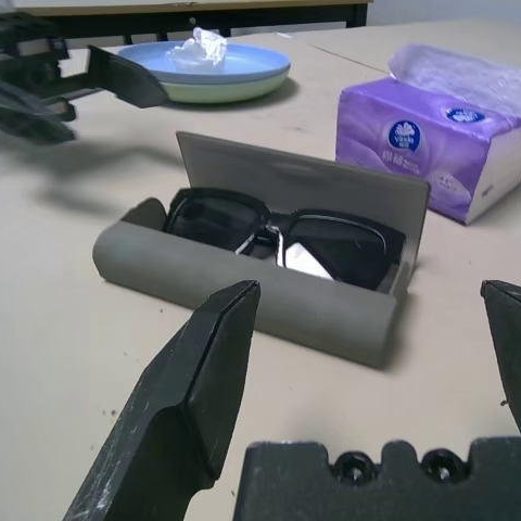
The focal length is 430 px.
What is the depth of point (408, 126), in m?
0.287
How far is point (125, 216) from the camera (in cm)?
22.2
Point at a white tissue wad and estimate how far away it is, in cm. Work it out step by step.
Position in the image: (502, 89)
Edges: (456, 97), (469, 56)
Size in the image = √((469 - 456)² + (97 - 56)²) = 43 px
True size ≈ 2.9 cm
Depth = focal length × true size / size in the image = 430 × 2.9 / 43 = 29.0 cm
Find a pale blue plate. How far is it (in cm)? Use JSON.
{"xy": [249, 64], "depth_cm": 56.0}
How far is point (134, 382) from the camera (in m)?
0.178
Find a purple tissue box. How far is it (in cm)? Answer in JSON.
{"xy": [403, 129], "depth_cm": 29.1}
